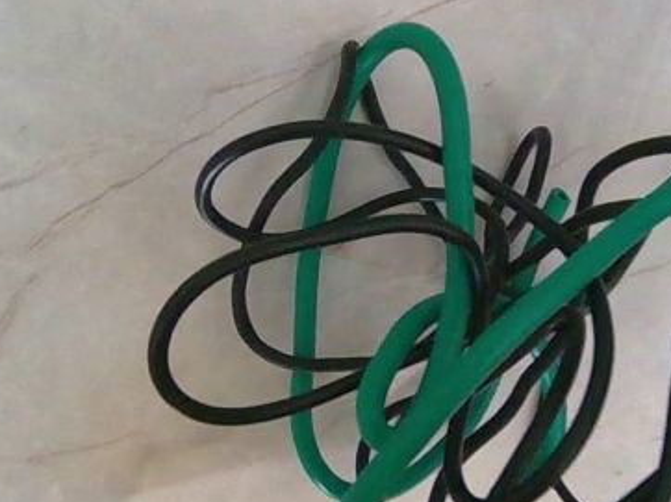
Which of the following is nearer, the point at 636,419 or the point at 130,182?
the point at 130,182

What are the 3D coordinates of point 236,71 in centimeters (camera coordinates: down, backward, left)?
(-2.3, -9.3, 1.2)

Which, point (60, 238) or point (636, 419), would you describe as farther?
point (636, 419)

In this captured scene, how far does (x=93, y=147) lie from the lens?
0.092 meters

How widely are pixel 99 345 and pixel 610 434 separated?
0.279 feet

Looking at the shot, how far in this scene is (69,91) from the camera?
0.293 ft

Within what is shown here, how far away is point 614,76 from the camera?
10.6cm

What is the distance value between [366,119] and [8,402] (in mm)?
61

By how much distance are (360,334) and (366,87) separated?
0.115ft

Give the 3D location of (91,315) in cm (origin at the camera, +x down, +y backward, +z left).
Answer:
(0.9, -9.7, 3.2)

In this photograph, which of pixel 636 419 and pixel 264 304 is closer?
pixel 264 304

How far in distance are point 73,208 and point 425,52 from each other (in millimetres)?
48

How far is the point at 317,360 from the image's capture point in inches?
3.84

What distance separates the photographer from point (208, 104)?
94 millimetres

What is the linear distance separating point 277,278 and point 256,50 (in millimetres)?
30

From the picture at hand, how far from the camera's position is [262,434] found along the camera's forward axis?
107mm

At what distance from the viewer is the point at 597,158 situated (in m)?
0.109

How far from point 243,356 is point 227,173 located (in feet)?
0.086

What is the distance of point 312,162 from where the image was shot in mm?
94

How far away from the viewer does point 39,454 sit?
0.326 ft

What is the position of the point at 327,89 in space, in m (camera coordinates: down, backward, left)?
(-0.021, -0.097, 0.001)
